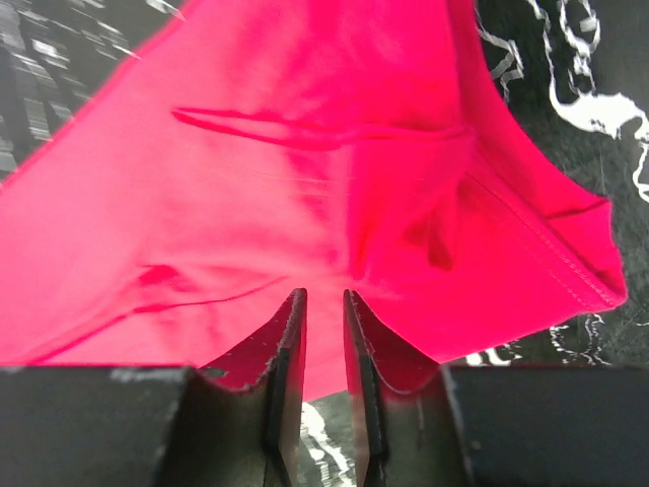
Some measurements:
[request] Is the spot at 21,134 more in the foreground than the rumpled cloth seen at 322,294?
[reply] No.
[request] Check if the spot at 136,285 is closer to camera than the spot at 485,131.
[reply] No.
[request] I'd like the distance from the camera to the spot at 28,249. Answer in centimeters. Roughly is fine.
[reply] 31 cm.
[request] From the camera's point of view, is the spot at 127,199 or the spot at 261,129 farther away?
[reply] The spot at 127,199.
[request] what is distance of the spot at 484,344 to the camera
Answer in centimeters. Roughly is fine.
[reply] 19 cm.
